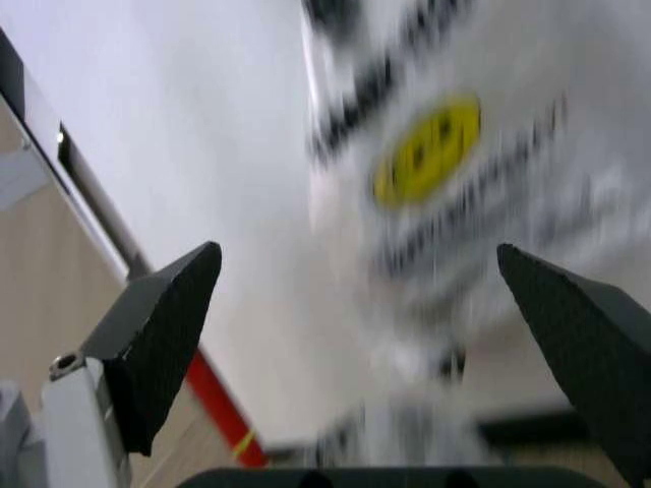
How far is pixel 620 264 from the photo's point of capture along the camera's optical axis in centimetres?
32.1

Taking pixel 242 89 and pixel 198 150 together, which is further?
pixel 198 150

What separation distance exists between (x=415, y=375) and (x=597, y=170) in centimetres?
34.6

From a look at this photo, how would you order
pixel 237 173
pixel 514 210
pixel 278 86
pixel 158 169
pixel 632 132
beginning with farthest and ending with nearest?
pixel 158 169
pixel 237 173
pixel 278 86
pixel 514 210
pixel 632 132

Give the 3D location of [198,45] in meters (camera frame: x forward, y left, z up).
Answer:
(0.523, 0.196, 0.242)

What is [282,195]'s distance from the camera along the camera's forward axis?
21.99 inches

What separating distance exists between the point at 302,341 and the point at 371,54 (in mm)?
463

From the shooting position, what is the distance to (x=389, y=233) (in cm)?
40.2

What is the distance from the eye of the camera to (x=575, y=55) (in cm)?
28.2

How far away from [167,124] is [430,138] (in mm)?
519

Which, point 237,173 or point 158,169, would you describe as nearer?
point 237,173

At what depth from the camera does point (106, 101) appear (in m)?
0.724

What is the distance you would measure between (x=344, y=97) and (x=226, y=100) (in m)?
0.243

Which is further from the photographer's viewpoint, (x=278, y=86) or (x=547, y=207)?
(x=278, y=86)

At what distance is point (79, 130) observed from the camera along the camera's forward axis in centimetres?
85.1

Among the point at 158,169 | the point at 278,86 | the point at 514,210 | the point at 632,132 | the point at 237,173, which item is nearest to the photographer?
the point at 632,132

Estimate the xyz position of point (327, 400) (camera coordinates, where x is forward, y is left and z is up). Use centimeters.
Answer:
(73.7, -1.1, -25.5)

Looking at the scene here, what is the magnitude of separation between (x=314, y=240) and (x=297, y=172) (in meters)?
0.092

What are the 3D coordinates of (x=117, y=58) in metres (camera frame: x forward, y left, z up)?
(0.644, 0.403, 0.279)

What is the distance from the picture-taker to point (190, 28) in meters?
0.519

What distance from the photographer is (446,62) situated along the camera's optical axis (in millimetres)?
336

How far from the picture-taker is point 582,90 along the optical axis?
0.946 ft

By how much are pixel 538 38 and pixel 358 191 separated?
0.683ft
